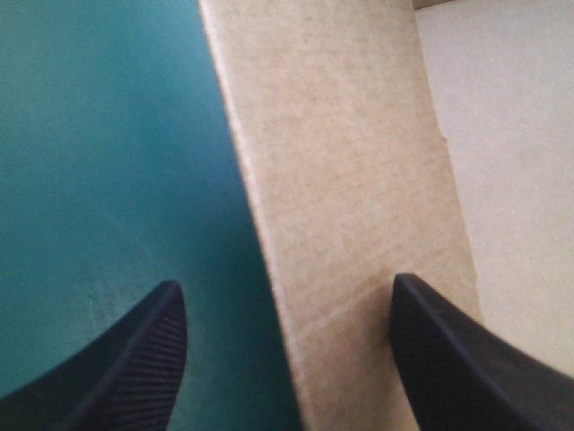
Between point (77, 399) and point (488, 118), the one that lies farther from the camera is point (488, 118).
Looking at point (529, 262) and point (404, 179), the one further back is point (529, 262).
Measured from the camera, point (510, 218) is 19.2cm away.
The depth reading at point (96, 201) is 20.6cm.
